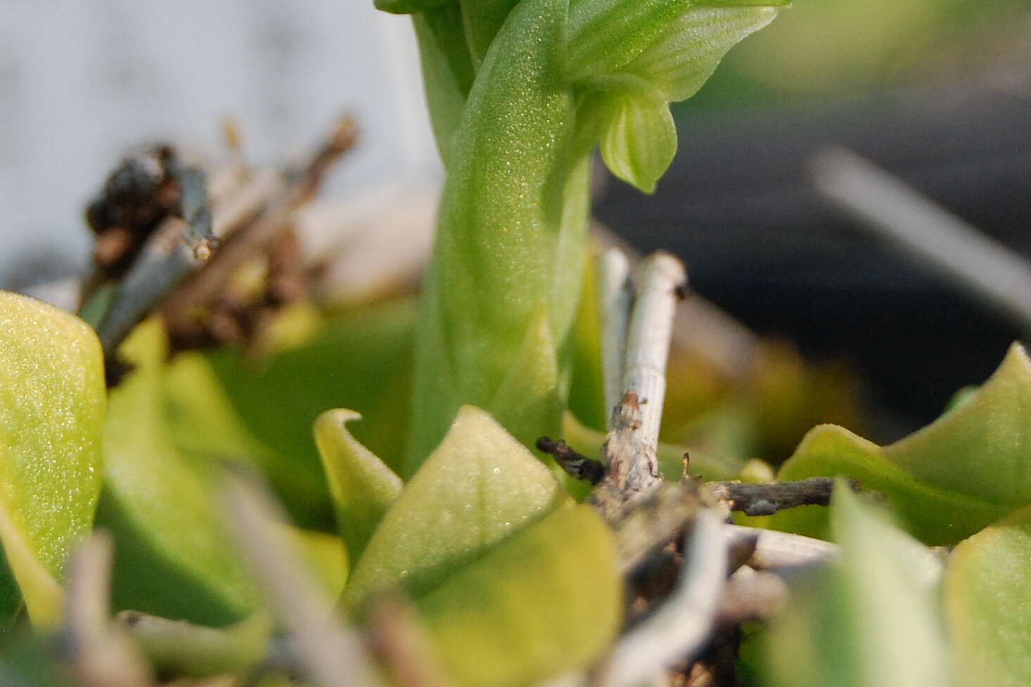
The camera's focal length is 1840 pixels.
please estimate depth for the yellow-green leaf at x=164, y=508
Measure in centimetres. 10.0 centimetres.
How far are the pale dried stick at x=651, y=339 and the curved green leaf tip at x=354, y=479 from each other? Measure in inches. 0.6 inches.
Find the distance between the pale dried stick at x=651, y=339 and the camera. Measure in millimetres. 93 millimetres.
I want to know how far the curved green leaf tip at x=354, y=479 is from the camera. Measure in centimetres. 8.9 centimetres.
